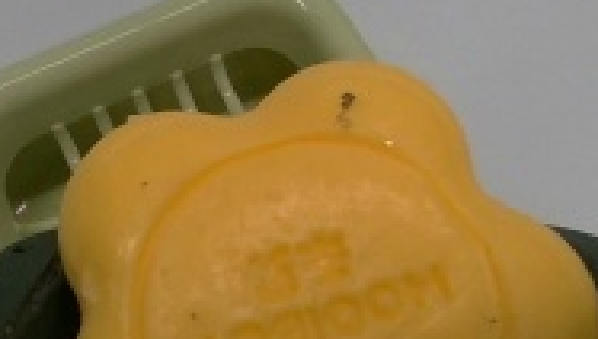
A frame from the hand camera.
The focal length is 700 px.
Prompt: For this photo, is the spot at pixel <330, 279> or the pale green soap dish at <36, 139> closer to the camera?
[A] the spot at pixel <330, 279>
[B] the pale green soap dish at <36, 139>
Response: A

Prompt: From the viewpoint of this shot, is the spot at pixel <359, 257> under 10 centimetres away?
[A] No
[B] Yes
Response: B

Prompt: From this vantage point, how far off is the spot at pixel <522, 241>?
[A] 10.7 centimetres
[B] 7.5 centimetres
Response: B

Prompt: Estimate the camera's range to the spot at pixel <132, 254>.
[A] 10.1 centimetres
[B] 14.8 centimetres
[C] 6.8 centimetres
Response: C

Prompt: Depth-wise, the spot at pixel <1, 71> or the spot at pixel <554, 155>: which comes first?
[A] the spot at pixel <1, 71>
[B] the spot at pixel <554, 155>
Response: A

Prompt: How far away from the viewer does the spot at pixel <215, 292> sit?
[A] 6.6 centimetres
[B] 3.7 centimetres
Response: A

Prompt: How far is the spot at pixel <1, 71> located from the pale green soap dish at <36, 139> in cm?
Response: 1.4 centimetres

